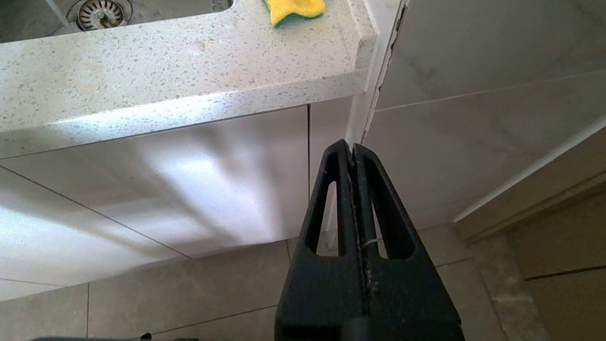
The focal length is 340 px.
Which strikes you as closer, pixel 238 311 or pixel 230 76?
pixel 230 76

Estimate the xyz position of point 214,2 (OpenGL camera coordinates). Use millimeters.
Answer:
(-162, 308, -634)

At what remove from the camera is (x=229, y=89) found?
310 mm

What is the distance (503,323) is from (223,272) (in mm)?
922

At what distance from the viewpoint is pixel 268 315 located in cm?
112.9

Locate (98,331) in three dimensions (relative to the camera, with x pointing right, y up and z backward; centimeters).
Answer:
(-64.9, -51.1, -111.1)

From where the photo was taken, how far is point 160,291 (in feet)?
3.826

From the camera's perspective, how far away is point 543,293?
98.3 centimetres

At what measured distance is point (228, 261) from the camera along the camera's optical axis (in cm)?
120.4

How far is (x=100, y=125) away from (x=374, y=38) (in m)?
0.254

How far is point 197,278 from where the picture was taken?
118.3cm

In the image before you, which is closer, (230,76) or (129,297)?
(230,76)

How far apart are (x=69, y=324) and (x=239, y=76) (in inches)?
47.47

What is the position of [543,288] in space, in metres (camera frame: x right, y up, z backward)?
(0.707, -0.349, -0.976)

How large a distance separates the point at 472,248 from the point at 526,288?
200 millimetres

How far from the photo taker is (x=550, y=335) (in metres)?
1.004

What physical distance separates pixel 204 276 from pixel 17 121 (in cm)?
97.8

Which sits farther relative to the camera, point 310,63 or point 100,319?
point 100,319

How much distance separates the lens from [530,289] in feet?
3.404

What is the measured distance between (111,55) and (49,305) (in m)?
1.192

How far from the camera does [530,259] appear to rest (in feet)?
3.217
